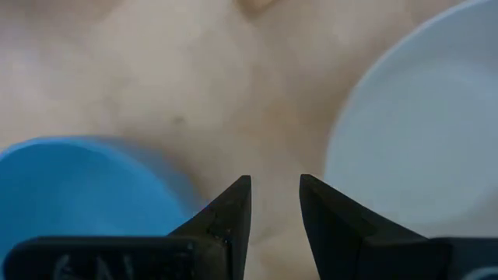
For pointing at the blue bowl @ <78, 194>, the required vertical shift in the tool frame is down.
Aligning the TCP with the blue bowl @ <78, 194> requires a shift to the left.
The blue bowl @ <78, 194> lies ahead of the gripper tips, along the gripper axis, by 8 centimetres.
